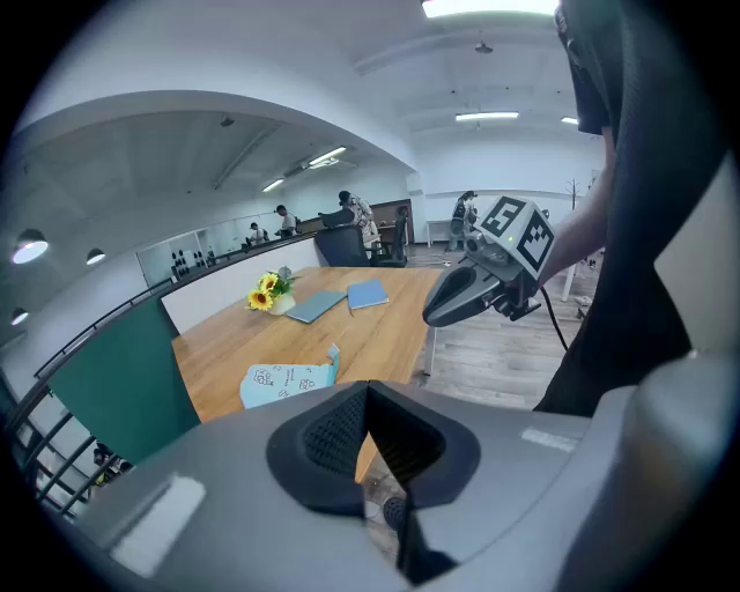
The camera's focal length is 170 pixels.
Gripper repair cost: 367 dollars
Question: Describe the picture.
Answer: A fisheye view from a gripper shows a wooden table with sunflowers, two notebooks and a light blue item, with a person holding another gripper nearby and others in the background of a large room.

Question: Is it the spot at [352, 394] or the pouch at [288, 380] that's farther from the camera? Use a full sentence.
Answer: Of the spot at [352, 394] and the pouch at [288, 380], the more remote from the camera is the pouch at [288, 380].

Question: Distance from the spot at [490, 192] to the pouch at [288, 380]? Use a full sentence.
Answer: In the real scene, the pouch at [288, 380] and the spot at [490, 192] are separated by 4.98 metres, point to point.

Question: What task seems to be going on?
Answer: Someone seems to be using hand-held grippers to handle items on a wooden table.

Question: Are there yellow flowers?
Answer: Yes, there are.

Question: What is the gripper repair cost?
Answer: 367 dollars

